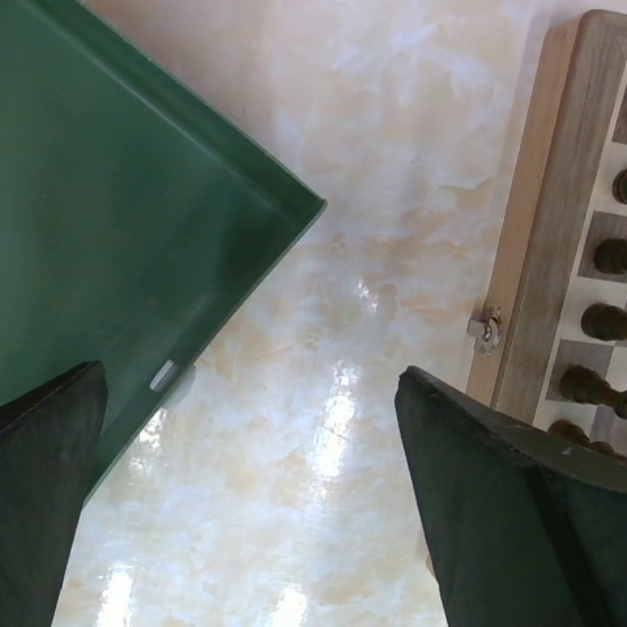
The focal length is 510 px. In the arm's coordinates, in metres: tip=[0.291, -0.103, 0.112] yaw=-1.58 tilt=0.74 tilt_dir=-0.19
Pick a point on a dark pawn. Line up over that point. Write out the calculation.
Dark pawn: pixel (608, 323)
Spot straight below the gripper: (216, 324)
Offset right in the picture ≈ 0.178 m
Offset up in the picture ≈ 0.002 m
Picture right, in the arm's axes = (cos(yaw), sin(yaw)) = (cos(-1.58), sin(-1.58)) = (-0.009, -1.000)
Picture up, in the arm's axes = (-sin(yaw), cos(yaw)) = (1.000, -0.009)
Move = offset right × picture right + offset up × picture up = 0.178 × (-0.009, -1.000) + 0.002 × (1.000, -0.009) = (0.000, -0.178) m
Goal = tip + move = (0.291, -0.103) + (0.000, -0.178) = (0.291, -0.281) m
Distance to move = √(0.000² + (-0.178)²) = 0.178 m
Lined up to begin with (within 0.02 m)? 0.178 ≥ 0.02, so no
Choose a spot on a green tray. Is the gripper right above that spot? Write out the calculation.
Green tray: pixel (38, 209)
Spot straight below the gripper: (216, 324)
Offset right in the picture ≈ -0.078 m
Offset up in the picture ≈ 0.054 m
Picture right, in the arm's axes = (cos(yaw), sin(yaw)) = (cos(-1.58), sin(-1.58)) = (-0.009, -1.000)
Picture up, in the arm's axes = (-sin(yaw), cos(yaw)) = (1.000, -0.009)
Move = offset right × picture right + offset up × picture up = -0.078 × (-0.009, -1.000) + 0.054 × (1.000, -0.009) = (0.055, 0.078) m
Goal = tip + move = (0.291, -0.103) + (0.055, 0.078) = (0.346, -0.025) m
Distance to move = √(0.055² + 0.078²) = 0.095 m
Lined up (within 0.02 m)? 0.095 ≥ 0.02, so no
